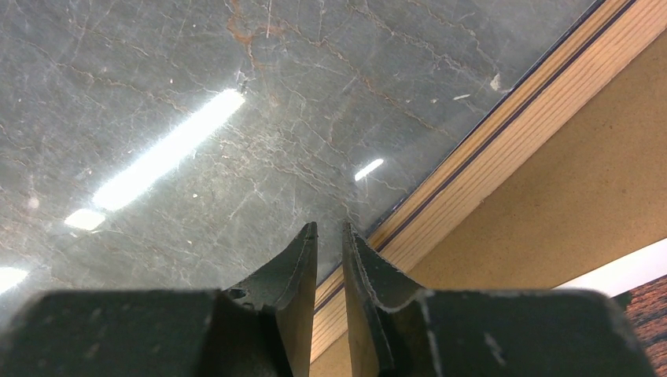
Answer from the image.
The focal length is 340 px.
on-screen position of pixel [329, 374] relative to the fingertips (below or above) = below
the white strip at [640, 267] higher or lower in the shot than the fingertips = lower
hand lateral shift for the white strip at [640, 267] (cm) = 14.6 right
